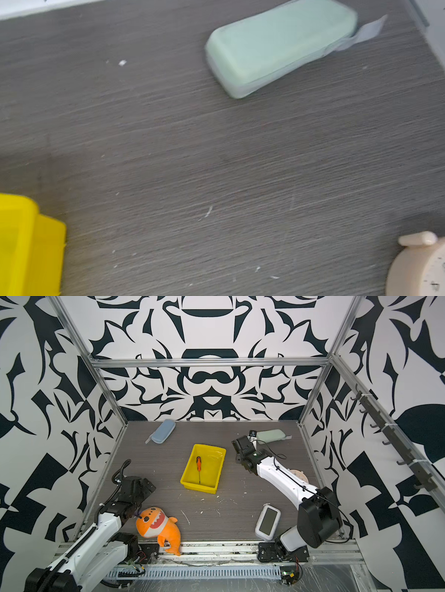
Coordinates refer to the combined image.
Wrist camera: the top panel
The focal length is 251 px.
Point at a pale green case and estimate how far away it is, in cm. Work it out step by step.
Position in the image: (279, 43)
Endpoints: (211, 71), (350, 7)
Apparent span = sqrt((350 - 211)^2 + (71 - 7)^2) = 153 px
True span ≈ 17.3 cm
Depth = focal length * true span / apparent span = 251 * 17.3 / 153 = 28.4 cm
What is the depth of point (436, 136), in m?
0.284
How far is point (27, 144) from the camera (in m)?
0.293
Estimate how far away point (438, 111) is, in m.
0.294
